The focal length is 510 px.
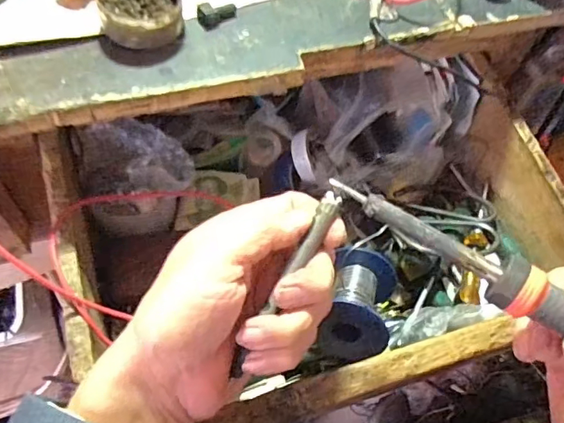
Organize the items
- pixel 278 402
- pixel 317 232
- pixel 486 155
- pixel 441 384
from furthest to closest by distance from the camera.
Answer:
1. pixel 441 384
2. pixel 486 155
3. pixel 278 402
4. pixel 317 232

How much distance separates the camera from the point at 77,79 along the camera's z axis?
0.311m

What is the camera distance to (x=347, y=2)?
373 millimetres

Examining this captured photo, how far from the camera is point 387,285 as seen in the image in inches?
18.34

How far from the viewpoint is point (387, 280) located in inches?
18.34

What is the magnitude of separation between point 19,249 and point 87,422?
0.260m

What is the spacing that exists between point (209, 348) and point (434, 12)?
0.292 meters

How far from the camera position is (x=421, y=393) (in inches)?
38.19

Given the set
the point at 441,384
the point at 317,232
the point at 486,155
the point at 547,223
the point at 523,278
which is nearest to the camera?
the point at 523,278

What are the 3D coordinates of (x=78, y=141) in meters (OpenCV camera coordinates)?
(-0.174, -0.060, 0.427)

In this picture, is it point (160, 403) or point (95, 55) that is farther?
point (95, 55)

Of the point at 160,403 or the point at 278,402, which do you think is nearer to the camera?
the point at 160,403

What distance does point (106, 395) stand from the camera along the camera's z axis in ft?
0.786

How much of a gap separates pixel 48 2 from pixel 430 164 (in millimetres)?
348

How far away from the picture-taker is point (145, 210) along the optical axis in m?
0.431

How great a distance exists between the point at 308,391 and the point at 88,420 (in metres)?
0.138

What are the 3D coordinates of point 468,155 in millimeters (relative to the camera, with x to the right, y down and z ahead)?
(183, -55, 503)

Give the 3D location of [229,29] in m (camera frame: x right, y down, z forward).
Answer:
(-0.036, -0.124, 0.344)

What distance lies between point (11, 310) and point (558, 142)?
2.744 ft

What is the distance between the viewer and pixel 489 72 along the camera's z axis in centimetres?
46.4

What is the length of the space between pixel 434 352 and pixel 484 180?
0.214m

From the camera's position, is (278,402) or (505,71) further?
(505,71)

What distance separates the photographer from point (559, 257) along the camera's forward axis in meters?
0.426
